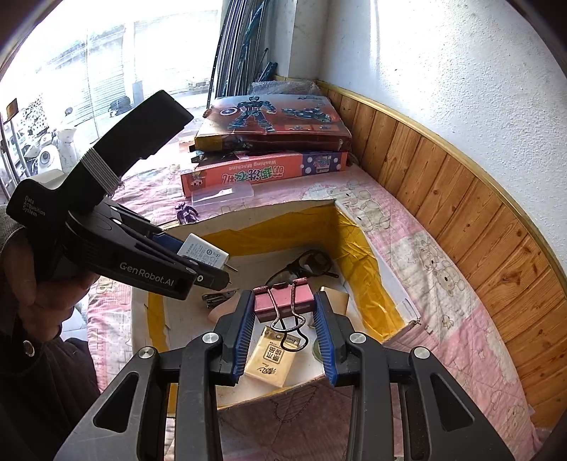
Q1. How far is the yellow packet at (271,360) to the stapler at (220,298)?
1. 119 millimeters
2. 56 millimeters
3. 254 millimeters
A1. 1

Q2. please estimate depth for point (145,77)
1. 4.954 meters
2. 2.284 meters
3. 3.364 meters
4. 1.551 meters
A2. 2

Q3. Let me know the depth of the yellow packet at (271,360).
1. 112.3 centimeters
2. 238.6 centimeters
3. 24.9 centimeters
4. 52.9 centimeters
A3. 3

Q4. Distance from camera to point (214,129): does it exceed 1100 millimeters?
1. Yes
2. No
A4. 2

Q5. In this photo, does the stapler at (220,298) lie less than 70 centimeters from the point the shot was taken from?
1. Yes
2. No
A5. 1

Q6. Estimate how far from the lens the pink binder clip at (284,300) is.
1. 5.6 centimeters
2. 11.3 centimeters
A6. 2

